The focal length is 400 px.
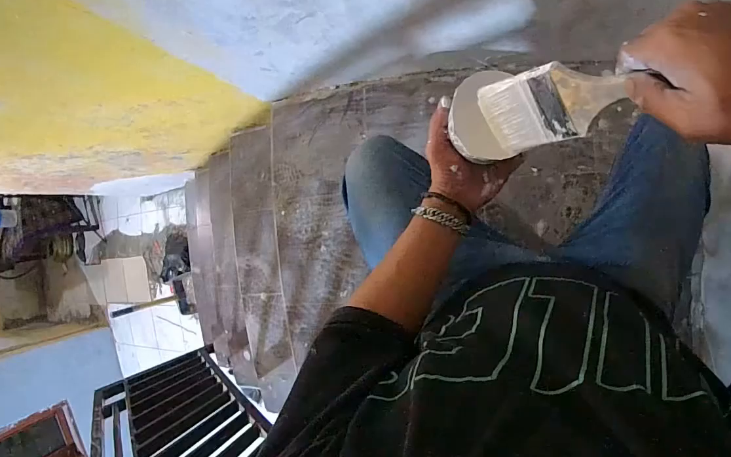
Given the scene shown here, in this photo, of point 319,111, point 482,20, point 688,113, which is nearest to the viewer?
point 688,113

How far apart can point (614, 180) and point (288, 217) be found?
2.374 feet

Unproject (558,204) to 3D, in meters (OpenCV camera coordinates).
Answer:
(0.403, -0.053, 0.777)

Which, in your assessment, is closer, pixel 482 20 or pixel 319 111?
pixel 482 20

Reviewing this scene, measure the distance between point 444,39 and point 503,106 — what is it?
47.2 centimetres

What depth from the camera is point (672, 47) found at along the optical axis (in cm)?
14.3

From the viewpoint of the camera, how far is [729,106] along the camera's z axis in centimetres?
12.7

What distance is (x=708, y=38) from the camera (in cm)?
12.6

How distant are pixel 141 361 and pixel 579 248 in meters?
2.905

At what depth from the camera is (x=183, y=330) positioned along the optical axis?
2.430 m

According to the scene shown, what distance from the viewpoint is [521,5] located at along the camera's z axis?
541 mm

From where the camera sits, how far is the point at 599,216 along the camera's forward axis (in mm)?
487

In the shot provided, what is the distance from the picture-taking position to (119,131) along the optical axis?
1075 millimetres

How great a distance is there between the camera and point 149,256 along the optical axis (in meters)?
2.560

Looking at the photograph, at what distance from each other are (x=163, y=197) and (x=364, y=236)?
2.339 meters

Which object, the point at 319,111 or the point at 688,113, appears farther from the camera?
the point at 319,111

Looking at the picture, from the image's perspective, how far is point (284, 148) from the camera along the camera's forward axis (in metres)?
0.976

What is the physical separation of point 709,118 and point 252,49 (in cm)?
72.8

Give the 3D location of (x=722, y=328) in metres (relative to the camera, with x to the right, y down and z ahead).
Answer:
(0.712, 0.211, 0.562)

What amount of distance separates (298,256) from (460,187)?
605 mm

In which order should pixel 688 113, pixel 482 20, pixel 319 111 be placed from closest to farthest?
1. pixel 688 113
2. pixel 482 20
3. pixel 319 111

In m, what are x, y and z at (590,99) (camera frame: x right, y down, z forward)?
(0.149, -0.091, 0.234)
